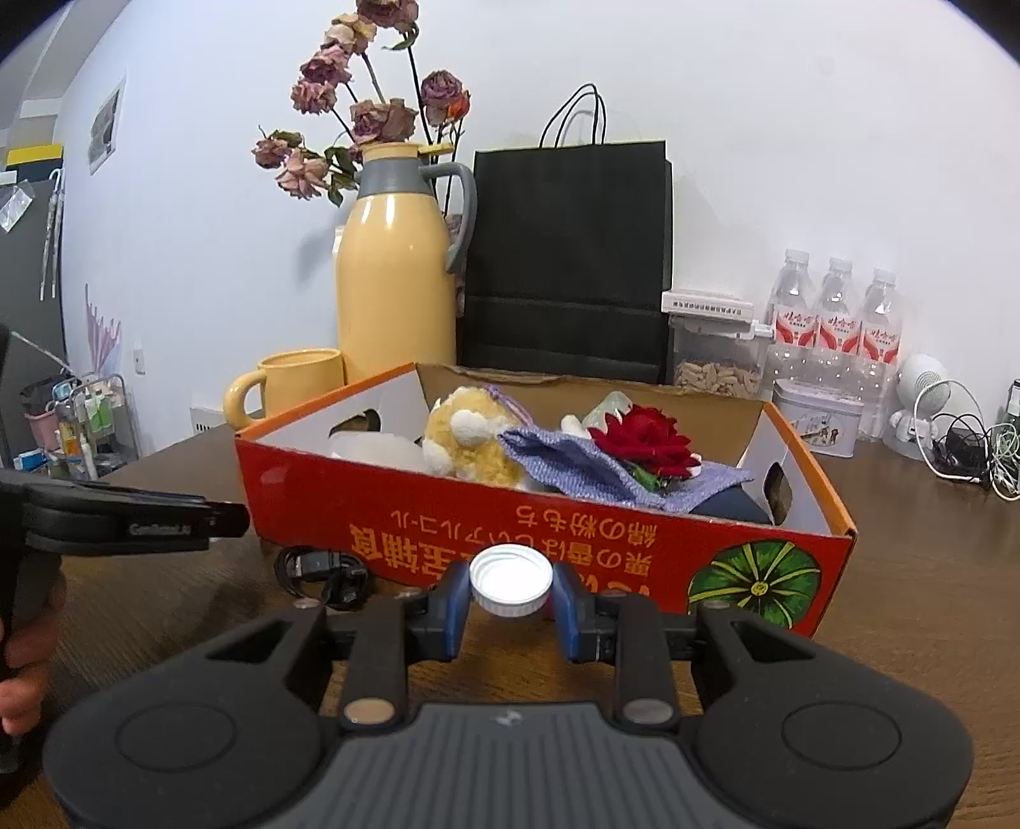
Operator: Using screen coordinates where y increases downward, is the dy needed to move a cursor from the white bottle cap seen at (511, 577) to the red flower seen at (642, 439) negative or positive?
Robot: negative
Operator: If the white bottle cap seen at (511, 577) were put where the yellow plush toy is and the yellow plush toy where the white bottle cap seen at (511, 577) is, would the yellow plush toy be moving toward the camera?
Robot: yes
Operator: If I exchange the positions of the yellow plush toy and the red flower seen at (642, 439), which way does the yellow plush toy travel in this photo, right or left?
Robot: right
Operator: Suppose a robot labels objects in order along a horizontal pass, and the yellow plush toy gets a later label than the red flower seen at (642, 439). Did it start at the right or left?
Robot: right
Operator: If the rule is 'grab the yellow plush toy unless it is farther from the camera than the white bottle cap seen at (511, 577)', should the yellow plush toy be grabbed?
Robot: no
